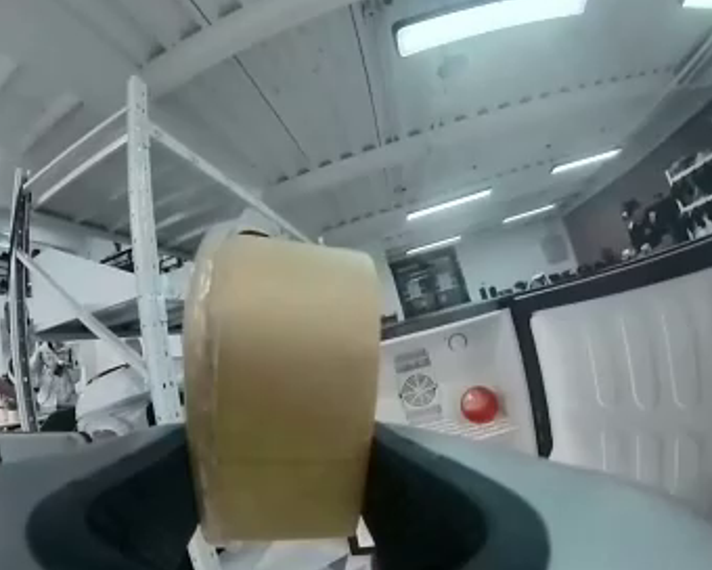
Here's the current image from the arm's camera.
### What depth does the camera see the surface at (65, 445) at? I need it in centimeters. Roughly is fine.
15 cm

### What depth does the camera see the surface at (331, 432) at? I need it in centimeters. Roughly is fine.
8 cm

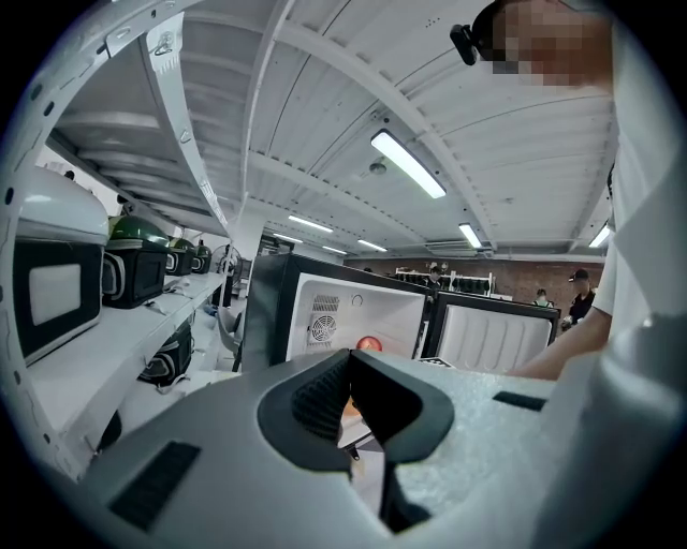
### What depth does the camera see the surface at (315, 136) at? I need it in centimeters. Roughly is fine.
165 cm

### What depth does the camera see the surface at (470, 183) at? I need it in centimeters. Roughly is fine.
179 cm

